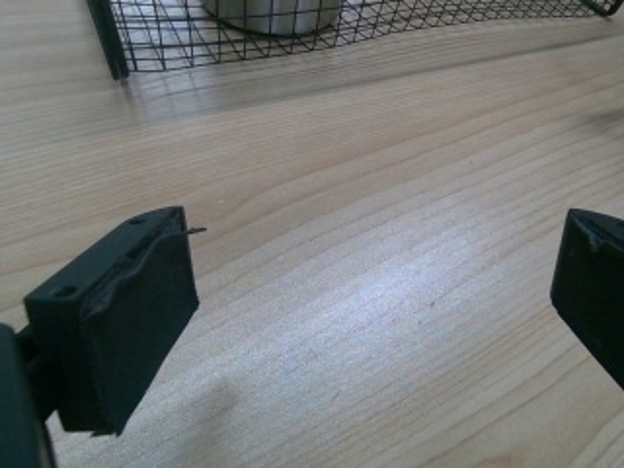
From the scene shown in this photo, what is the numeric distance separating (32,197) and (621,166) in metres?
0.276

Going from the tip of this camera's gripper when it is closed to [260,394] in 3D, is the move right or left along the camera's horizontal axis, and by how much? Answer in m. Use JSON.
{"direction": "left", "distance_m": 0.035}

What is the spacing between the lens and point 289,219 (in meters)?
0.174

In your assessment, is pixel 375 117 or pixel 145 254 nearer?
pixel 145 254

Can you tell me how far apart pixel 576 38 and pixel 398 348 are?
11.25 inches

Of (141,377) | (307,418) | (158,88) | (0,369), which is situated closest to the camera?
(0,369)

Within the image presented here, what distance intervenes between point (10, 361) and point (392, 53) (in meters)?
0.245

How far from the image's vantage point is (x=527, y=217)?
0.611 ft

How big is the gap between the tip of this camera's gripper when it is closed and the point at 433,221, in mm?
77

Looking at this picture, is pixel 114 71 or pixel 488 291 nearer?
pixel 488 291

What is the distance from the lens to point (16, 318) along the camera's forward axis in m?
0.141

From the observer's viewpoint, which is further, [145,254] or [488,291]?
[488,291]

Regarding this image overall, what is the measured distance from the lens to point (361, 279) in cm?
16.0

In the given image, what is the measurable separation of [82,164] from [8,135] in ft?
0.114

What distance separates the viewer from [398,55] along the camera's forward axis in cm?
25.0

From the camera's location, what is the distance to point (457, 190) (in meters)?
0.191

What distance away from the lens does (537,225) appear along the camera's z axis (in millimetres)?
184

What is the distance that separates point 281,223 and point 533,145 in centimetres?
14.4

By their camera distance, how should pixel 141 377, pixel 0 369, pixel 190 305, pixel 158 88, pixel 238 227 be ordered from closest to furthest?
1. pixel 0 369
2. pixel 141 377
3. pixel 190 305
4. pixel 238 227
5. pixel 158 88

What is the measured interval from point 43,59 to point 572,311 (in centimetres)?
24.6

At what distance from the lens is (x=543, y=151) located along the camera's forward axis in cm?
21.4

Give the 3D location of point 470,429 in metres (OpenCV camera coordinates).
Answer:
(0.051, 0.063, 0.132)

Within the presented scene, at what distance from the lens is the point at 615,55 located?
0.285m

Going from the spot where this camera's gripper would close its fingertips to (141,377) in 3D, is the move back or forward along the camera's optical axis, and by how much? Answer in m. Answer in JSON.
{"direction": "back", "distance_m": 0.030}

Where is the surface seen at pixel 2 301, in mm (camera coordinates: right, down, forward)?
(-99, 22, 144)

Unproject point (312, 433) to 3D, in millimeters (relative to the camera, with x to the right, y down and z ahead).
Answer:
(1, 61, 128)

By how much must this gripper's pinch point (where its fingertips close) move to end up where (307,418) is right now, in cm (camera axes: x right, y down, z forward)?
(-2.1, 5.5, 2.0)
